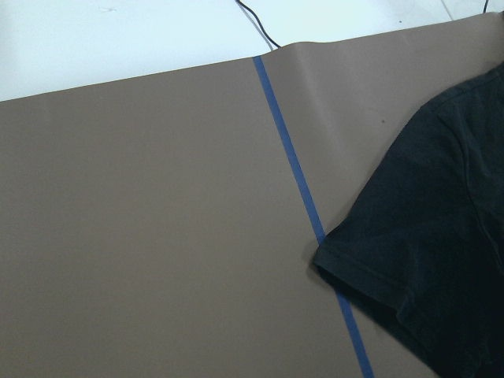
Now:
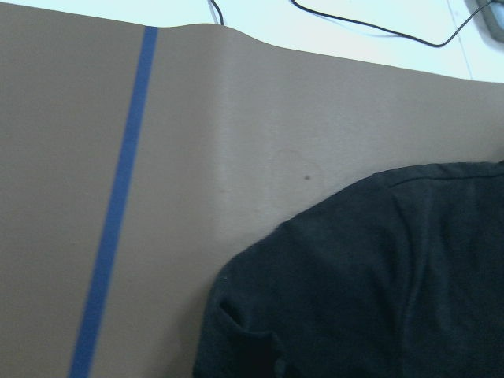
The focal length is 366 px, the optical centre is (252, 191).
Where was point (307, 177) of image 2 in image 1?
[383, 121]
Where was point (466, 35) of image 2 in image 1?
out of view
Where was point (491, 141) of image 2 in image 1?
[478, 58]
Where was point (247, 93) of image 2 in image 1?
[329, 81]
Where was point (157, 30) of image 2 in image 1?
[261, 57]
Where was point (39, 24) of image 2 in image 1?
[194, 82]
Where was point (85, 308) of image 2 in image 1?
[312, 227]
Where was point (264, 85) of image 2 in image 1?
[336, 72]
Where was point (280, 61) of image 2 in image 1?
[337, 52]
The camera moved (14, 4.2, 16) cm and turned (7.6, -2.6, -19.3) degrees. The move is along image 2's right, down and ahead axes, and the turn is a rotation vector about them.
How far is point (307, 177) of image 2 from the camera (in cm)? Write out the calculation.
Match in image 1: (383, 121)
Lens distortion: small
Without the rotation = (383, 121) rotated by (-7.6, 2.6, 19.3) degrees = (409, 219)
Shift in x = 409 - 307 = 102 px
Pixels from centre = 409 - 252 = 157 px
Depth = (focal length * move right - pixels from centre * move ahead) / shift = (366 * 14 - 157 * 16) / 102 = (5124 - 2512) / 102 = 2612 / 102 = 25.6 cm
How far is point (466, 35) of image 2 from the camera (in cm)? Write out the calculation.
Match in image 1: out of view, so can't triangulate
Depth: about 53.7 cm
